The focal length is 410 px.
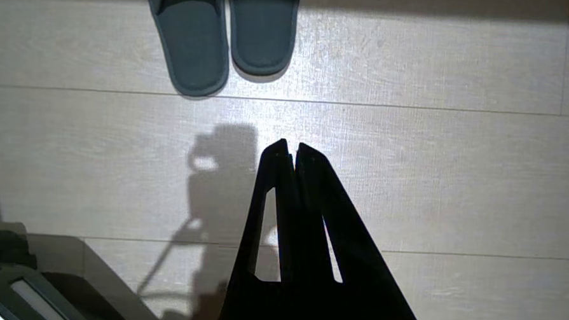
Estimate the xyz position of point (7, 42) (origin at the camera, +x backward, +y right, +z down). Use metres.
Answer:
(-0.519, -0.367, -0.156)

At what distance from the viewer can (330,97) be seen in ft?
1.810

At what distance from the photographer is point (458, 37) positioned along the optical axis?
56.3cm

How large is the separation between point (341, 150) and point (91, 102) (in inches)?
13.33

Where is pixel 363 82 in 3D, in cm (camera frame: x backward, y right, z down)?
(-55.5, 10.4, -10.3)

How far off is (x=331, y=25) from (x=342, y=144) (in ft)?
0.519

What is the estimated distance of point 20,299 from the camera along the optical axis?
0.315 m

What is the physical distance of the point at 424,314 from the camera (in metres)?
0.567

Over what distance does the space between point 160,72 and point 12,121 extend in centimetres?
20.8

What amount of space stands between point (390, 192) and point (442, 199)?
73 millimetres

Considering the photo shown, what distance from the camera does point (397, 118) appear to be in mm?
559

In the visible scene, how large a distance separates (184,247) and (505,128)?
46.4 cm

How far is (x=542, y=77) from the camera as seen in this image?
0.572m

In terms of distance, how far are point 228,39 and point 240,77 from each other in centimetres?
5.3

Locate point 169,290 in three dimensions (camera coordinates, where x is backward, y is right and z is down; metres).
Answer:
(-0.542, -0.157, 0.177)

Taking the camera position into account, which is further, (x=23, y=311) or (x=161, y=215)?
(x=161, y=215)

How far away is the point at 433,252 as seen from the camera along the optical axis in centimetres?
56.6

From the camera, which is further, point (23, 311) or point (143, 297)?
point (143, 297)

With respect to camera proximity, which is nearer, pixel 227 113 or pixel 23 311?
pixel 23 311

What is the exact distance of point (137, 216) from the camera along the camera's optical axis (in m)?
0.537

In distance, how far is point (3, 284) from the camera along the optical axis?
12.34 inches
